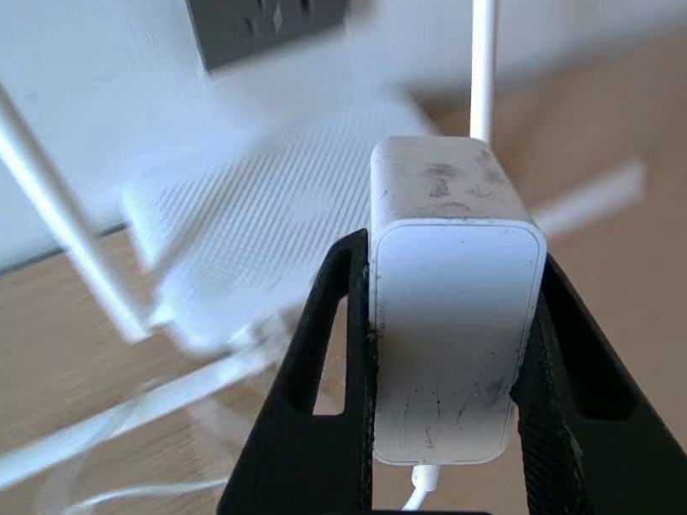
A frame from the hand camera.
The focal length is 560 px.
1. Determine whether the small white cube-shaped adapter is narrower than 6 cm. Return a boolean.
True
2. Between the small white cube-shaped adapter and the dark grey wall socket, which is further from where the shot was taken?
The dark grey wall socket.
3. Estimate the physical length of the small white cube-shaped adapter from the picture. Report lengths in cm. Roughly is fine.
Around 7 cm.
